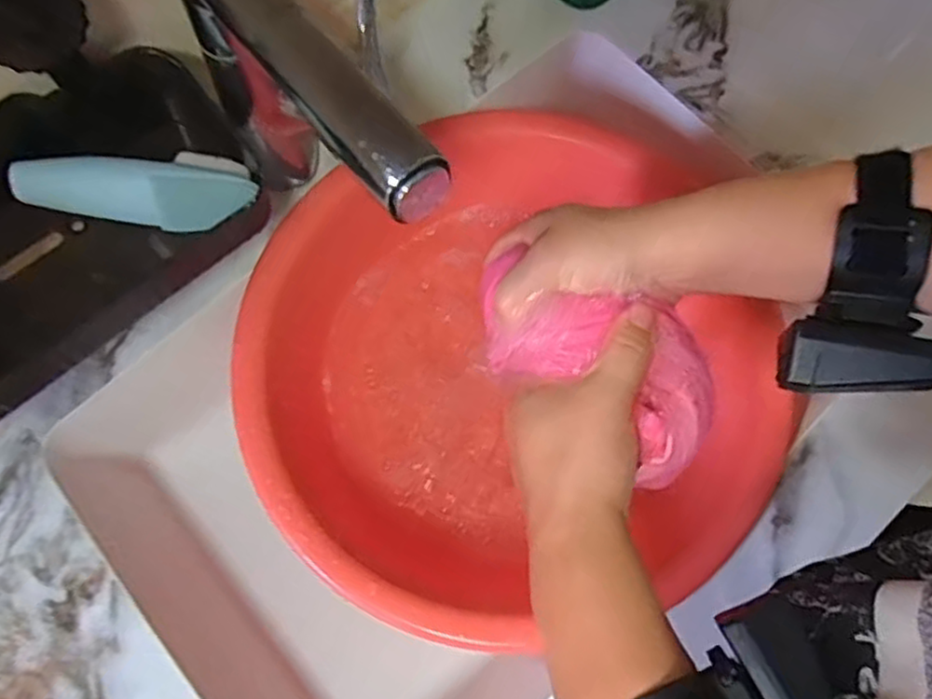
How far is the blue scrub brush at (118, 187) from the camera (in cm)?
40.0
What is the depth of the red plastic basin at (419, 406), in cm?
49.7
